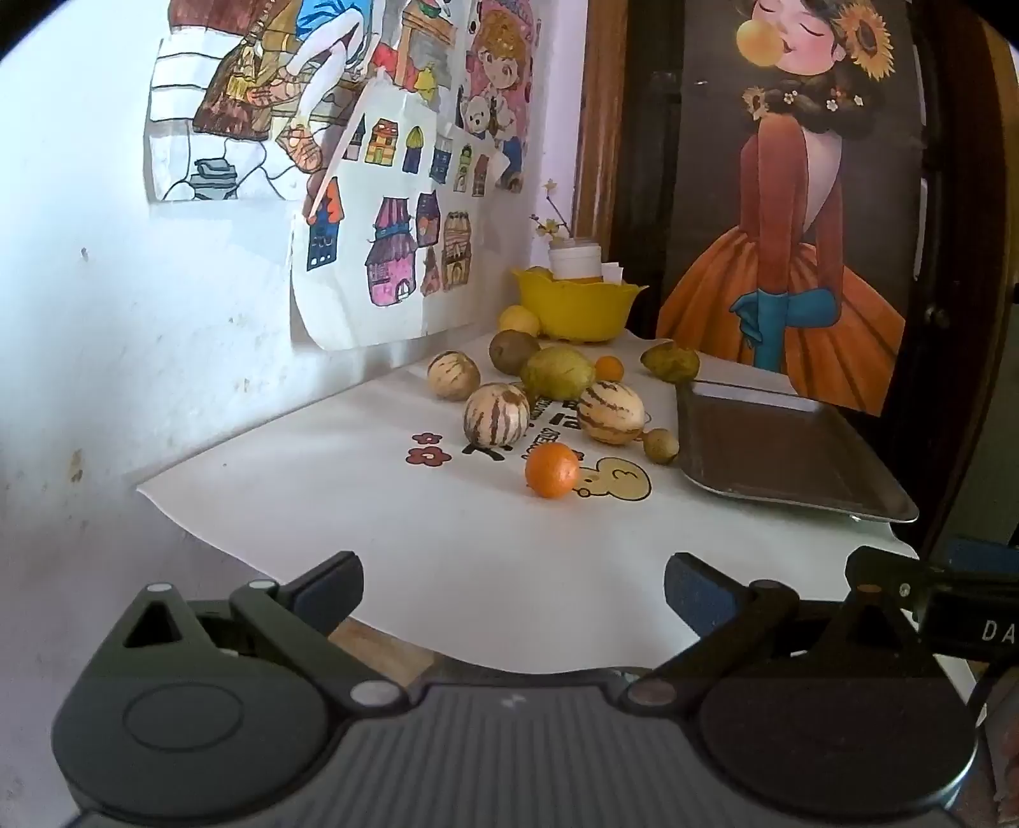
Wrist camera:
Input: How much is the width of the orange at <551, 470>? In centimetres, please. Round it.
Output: 3 cm
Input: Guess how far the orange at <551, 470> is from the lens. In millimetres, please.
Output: 277 mm
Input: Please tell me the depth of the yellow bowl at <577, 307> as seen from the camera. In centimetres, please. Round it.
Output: 67 cm
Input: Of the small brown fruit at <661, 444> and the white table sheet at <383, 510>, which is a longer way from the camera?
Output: the small brown fruit
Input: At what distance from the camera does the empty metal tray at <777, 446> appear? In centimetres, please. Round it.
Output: 41 cm
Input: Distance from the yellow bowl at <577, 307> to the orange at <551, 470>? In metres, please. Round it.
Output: 0.45 m
